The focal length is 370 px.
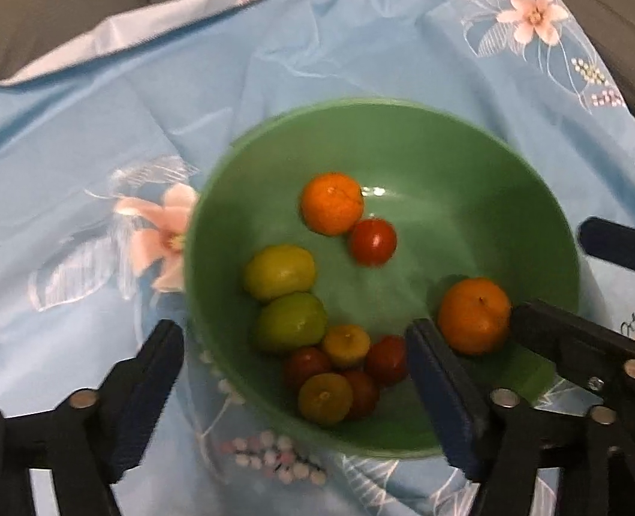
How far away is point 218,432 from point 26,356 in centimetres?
15.7

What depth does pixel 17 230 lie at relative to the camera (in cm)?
25.0

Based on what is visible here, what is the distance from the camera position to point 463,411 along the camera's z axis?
73mm

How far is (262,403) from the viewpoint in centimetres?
13.2

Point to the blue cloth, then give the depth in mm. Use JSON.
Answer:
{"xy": [60, 152], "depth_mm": 303}

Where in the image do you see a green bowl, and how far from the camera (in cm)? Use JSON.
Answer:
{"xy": [450, 152], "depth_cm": 23.1}

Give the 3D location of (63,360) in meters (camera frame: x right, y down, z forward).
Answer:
(-0.174, 0.075, 0.205)

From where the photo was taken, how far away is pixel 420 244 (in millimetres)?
255

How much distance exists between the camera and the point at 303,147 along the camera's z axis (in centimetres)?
22.8

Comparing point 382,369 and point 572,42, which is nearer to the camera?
point 382,369

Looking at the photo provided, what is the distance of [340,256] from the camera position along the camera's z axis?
0.820 ft

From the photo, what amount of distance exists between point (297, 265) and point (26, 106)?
0.397 m

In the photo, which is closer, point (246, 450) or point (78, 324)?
point (246, 450)

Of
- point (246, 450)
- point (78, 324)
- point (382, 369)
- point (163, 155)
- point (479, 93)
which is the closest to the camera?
point (246, 450)

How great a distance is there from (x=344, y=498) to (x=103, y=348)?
0.578ft

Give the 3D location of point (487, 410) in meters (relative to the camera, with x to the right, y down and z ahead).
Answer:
(0.038, 0.035, 0.072)

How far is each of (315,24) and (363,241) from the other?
29.7cm

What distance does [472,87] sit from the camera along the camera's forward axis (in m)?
0.353

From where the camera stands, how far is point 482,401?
7.5 cm
